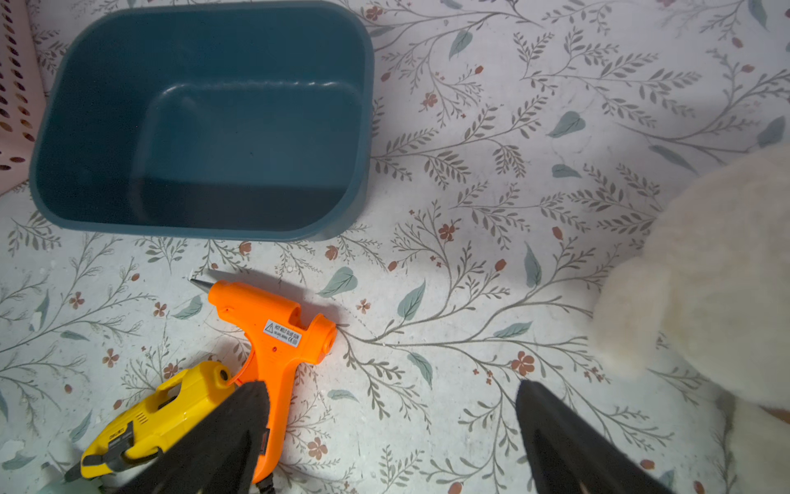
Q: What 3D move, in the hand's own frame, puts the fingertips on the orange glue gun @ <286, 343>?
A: left 0.078 m / down 0.064 m / forward 0.086 m
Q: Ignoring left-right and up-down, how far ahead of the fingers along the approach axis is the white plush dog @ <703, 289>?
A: 0.052 m
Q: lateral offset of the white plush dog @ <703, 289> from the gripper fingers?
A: right 0.154 m
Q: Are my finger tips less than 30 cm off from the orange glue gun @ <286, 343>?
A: yes
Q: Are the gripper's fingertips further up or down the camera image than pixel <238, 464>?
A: up
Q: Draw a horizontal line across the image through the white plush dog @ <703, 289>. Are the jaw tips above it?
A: no
